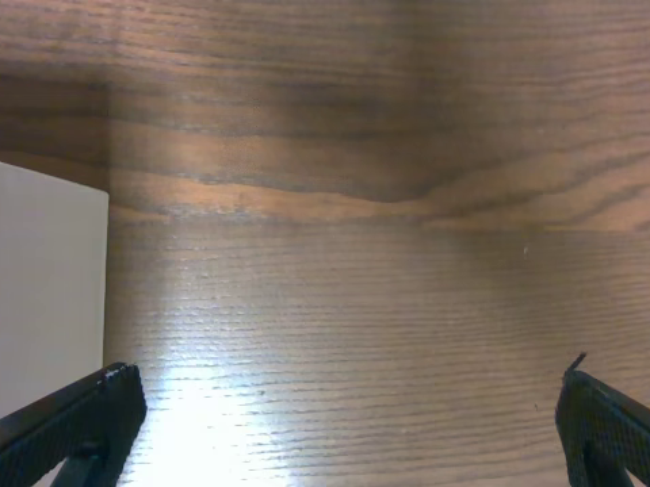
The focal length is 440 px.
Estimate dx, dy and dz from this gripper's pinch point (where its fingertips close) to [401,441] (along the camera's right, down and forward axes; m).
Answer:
(0.040, 0.079, 0.155)

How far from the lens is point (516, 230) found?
25.8 cm

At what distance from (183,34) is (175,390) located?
18.7cm

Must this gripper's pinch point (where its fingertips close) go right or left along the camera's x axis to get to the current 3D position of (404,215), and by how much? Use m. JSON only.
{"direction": "right", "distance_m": 0.041}

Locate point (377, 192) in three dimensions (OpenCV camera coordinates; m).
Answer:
(0.030, -0.029, 0.247)

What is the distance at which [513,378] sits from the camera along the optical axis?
0.259m

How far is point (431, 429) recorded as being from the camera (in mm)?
252

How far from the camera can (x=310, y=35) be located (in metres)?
0.242

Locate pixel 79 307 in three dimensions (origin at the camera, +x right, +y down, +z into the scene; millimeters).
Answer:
(-105, 27, 192)

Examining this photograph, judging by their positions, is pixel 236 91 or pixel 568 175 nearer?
pixel 236 91

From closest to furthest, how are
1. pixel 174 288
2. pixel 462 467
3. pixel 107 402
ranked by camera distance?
1. pixel 107 402
2. pixel 174 288
3. pixel 462 467

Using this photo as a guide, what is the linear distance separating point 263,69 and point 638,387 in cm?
30.1

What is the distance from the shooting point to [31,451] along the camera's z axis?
0.218ft

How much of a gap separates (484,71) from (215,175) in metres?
0.167

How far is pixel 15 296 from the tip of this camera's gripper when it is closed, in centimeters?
11.4

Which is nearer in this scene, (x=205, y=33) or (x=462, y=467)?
(x=205, y=33)

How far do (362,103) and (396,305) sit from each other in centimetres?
11.5

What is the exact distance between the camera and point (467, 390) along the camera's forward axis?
0.836 ft

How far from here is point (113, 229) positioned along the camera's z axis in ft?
0.749

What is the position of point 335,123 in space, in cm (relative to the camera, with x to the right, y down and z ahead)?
(0.6, -6.6, 24.4)

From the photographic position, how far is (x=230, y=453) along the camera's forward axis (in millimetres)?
237

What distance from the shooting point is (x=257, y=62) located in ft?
0.780

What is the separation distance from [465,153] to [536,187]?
0.050 metres

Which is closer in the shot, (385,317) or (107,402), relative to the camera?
(107,402)

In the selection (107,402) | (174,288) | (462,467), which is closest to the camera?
(107,402)

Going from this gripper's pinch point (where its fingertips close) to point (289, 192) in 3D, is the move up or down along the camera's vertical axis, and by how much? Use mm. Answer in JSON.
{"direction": "up", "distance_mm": 62}

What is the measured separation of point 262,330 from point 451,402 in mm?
118
